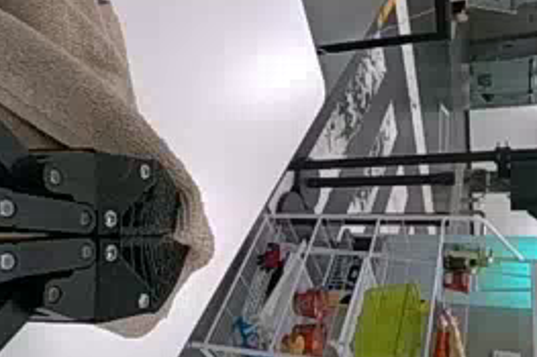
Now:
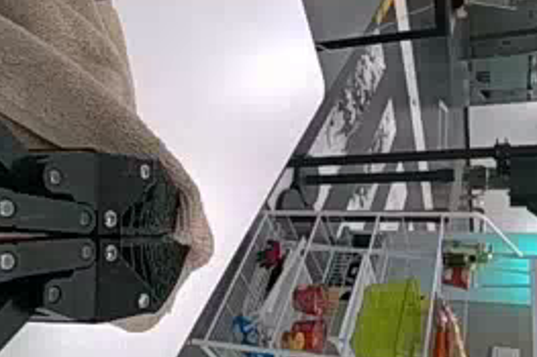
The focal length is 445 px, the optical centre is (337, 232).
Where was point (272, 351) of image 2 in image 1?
[272, 355]
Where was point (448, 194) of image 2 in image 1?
[448, 198]
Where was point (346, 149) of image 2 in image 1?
[346, 153]
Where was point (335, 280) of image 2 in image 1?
[336, 283]
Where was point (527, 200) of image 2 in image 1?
[528, 204]
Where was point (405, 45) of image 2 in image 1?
[406, 49]
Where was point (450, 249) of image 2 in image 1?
[450, 253]
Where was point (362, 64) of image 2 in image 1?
[363, 67]
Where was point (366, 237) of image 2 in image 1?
[367, 240]
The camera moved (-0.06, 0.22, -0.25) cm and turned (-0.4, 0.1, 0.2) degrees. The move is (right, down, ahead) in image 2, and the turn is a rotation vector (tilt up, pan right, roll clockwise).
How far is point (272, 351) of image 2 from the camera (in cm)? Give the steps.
Same point in image 1: (272, 355)
Lens distortion: small
With the camera's turn undone = (272, 355) rotated by (0.4, -0.1, -0.2) degrees = (272, 352)
Disparity in y = 352 - 351 = 1 px, too small to triangulate
Depth by eye ~ 154.9 cm
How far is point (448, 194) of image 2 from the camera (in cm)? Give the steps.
Same point in image 1: (448, 198)
Lens distortion: small
With the camera's turn undone = (448, 198) rotated by (0.4, -0.1, -0.2) degrees = (447, 195)
Disparity in x = 447 - 448 = -1 px, too small to triangulate
Depth by eye ~ 812.8 cm
